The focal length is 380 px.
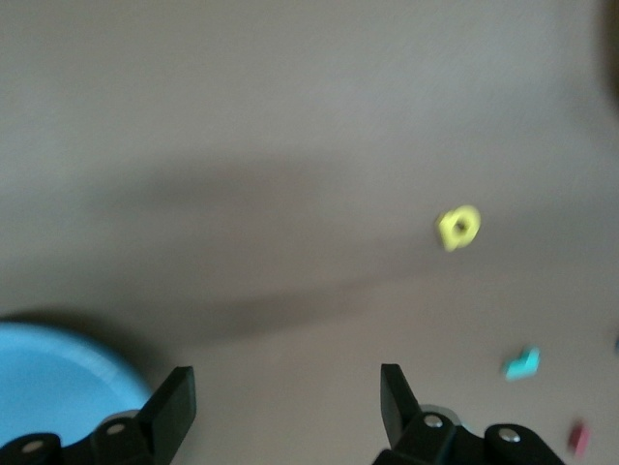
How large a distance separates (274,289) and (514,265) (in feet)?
0.592

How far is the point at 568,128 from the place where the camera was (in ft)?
0.841

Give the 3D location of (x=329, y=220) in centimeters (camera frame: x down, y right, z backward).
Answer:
(-1.1, 1.2, -26.4)

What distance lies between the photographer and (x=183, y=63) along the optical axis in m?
0.232

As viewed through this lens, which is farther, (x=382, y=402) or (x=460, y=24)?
(x=460, y=24)

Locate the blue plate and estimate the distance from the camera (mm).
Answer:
(59, 378), 278 mm

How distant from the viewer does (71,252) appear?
0.259 metres

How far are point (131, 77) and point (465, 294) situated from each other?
0.905 feet

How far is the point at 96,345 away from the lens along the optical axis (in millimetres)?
272

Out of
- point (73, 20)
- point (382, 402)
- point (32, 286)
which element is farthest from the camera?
point (32, 286)

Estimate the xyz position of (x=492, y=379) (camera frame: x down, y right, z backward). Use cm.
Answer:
(11.7, 14.8, -30.5)

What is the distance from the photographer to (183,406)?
14.1cm

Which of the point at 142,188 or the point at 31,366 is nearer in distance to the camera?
the point at 142,188

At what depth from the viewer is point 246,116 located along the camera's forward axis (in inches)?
9.56

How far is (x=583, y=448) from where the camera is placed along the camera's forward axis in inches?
12.59

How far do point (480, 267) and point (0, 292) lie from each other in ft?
1.138

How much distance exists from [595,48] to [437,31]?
0.106 m

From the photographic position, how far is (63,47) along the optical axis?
0.742ft
